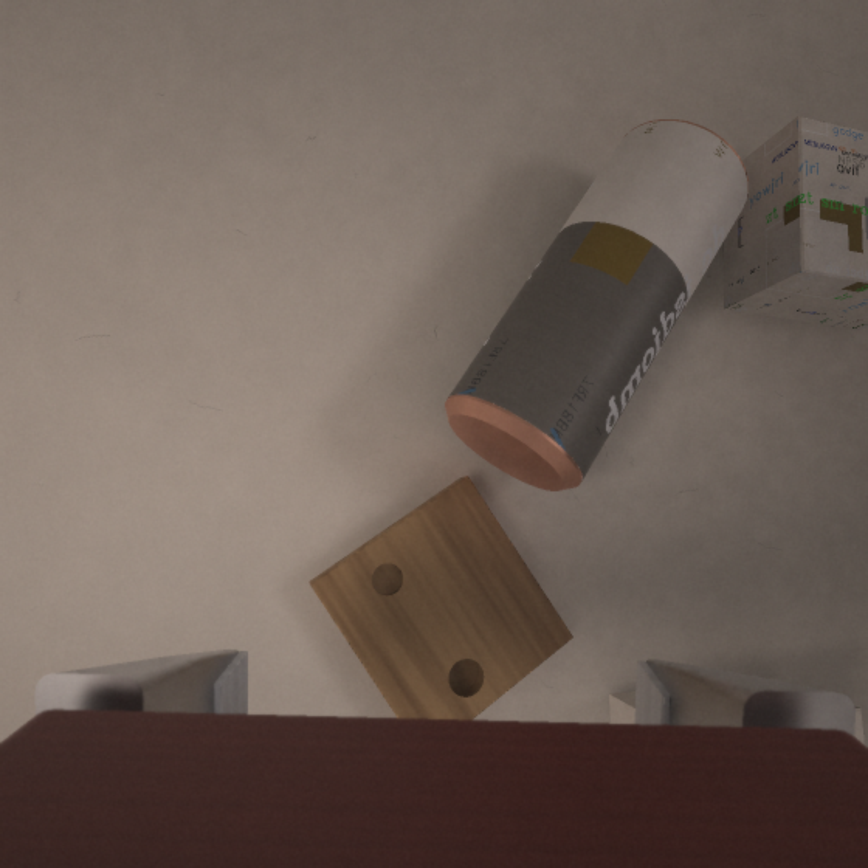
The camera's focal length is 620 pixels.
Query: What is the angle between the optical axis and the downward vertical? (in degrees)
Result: 14
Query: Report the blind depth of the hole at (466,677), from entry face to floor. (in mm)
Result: 8
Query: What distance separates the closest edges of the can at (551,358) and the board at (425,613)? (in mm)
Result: 10
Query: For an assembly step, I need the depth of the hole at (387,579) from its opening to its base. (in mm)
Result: 3
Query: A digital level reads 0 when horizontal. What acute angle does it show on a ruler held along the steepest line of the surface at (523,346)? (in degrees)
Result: 42
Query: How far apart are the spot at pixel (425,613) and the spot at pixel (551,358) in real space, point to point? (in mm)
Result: 96
